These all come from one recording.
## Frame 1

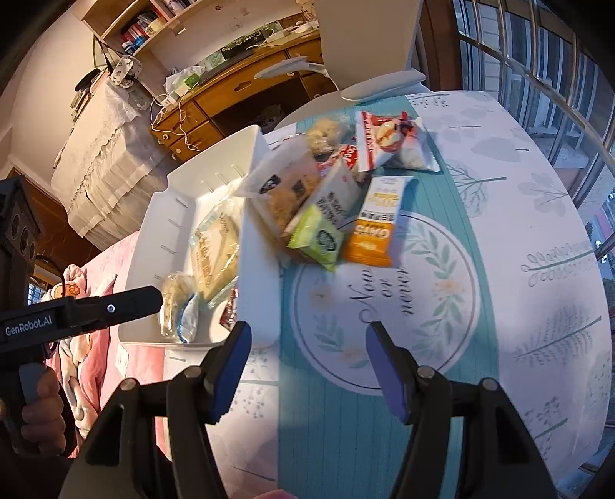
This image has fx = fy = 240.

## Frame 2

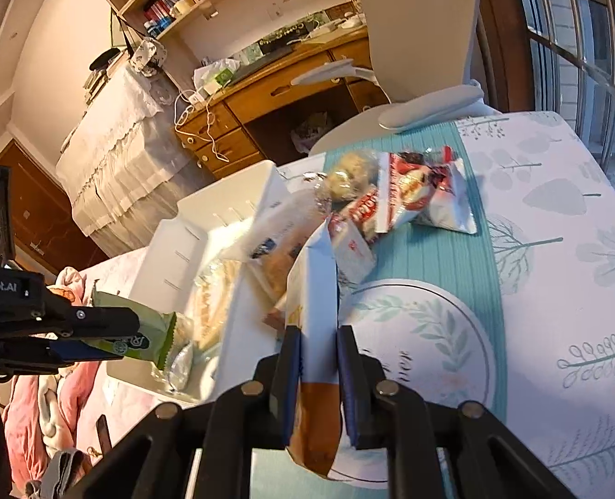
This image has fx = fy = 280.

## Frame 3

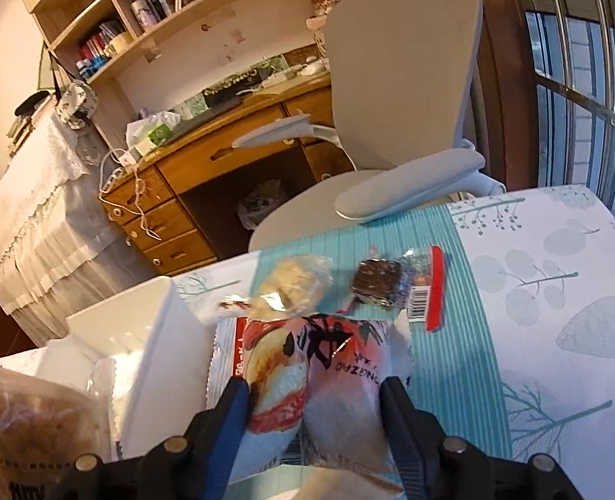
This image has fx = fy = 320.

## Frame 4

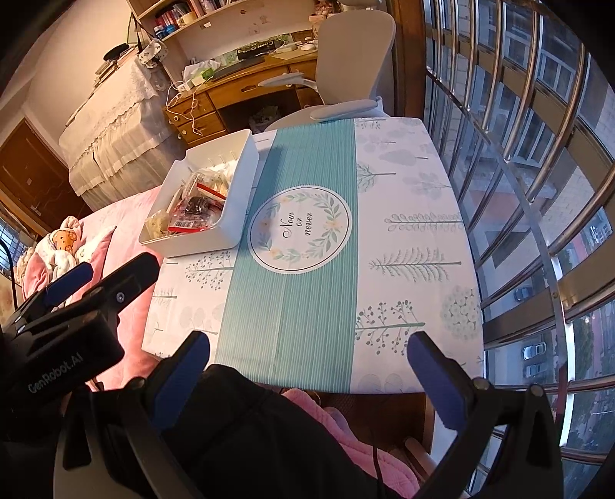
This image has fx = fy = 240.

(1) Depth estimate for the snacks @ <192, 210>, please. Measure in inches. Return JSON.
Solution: {"estimate_in": 15.3}
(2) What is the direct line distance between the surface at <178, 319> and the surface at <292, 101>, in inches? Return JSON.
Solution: {"estimate_in": 57.0}
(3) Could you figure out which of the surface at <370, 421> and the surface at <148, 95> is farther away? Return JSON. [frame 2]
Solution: {"estimate": "surface at <148, 95>"}
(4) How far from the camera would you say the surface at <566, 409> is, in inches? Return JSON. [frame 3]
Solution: {"estimate_in": 5.4}
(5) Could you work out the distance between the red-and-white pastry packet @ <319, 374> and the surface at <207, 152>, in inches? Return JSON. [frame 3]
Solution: {"estimate_in": 39.5}
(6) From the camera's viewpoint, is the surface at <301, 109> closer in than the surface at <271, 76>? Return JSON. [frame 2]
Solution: {"estimate": false}
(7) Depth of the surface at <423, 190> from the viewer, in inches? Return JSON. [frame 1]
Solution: {"estimate_in": 10.2}
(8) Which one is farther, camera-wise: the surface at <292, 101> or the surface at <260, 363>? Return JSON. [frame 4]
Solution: {"estimate": "surface at <292, 101>"}
